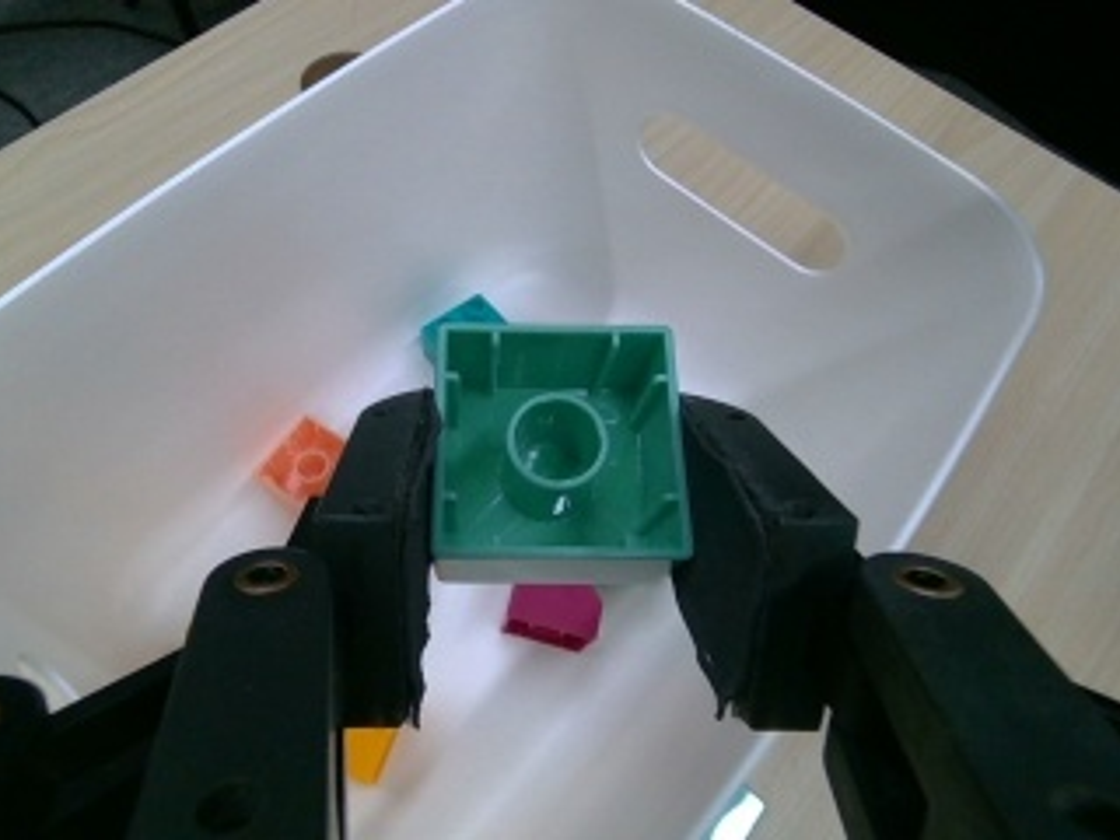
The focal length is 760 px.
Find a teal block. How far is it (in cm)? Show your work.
Position in the image: (575, 435)
Endpoints: (560, 583), (565, 327)
Size in pixels = √((565 - 560)² + (583 - 327)²) = 256 px
Real size ≈ 3.0 cm
Distance = focal length · real size / size in pixels = 760 · 3.0 / 256 = 8.9 cm
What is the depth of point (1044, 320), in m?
0.371
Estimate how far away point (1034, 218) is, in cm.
40.0
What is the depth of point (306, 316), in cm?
27.0
